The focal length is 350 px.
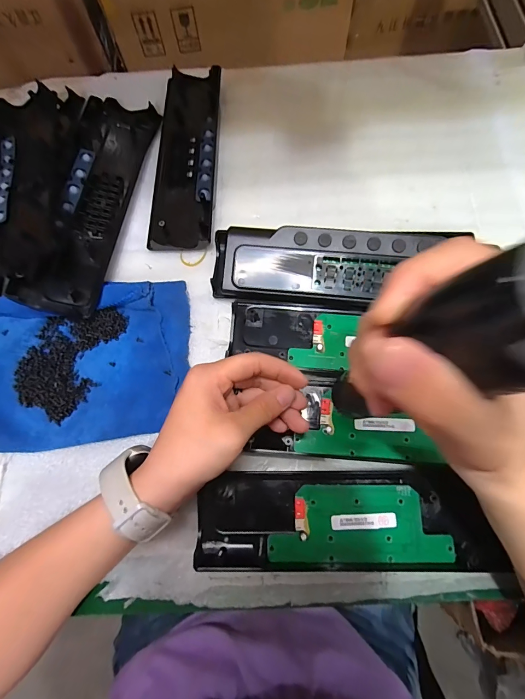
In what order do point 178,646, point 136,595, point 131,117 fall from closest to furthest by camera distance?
point 136,595
point 178,646
point 131,117

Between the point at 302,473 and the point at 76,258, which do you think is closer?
the point at 302,473

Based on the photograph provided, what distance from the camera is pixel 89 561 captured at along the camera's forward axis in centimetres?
22.0

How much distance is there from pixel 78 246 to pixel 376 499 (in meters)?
0.35

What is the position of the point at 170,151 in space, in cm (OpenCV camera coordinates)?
(-10.4, -22.4, 39.2)

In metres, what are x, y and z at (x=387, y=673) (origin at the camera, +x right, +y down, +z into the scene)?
(0.125, 0.324, 0.346)

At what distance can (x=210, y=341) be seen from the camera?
12.92 inches

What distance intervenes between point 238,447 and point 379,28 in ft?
3.58

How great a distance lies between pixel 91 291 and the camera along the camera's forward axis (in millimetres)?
330

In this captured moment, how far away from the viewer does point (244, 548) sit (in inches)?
10.62

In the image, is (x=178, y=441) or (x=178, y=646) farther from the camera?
(x=178, y=646)

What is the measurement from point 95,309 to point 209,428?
0.19 metres

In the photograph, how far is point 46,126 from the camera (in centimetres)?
36.4

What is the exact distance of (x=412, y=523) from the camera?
26.3cm

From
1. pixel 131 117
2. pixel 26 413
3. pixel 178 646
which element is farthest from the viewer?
pixel 131 117

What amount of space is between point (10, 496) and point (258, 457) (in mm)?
213

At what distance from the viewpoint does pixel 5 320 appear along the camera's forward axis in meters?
0.33

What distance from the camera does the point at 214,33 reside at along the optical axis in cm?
79.2

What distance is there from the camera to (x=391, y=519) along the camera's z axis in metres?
0.27

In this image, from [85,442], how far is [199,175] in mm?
298

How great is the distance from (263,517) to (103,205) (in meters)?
0.33

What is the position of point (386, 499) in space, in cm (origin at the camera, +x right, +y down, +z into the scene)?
(9.7, 11.8, 27.0)

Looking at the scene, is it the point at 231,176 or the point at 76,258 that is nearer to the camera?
the point at 76,258
